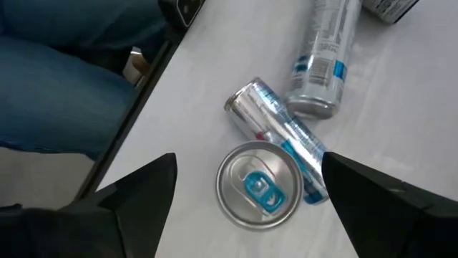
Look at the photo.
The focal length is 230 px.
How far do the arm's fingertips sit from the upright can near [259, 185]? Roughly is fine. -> Approximately 4 centimeters.
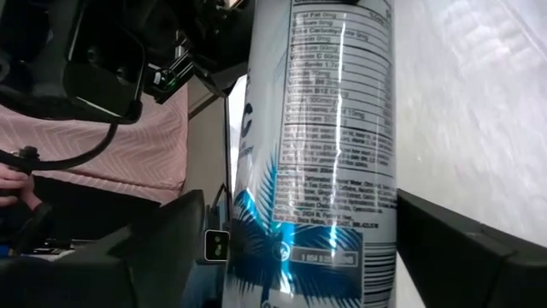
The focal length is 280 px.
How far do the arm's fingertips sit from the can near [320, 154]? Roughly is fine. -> Approximately 4 centimeters.
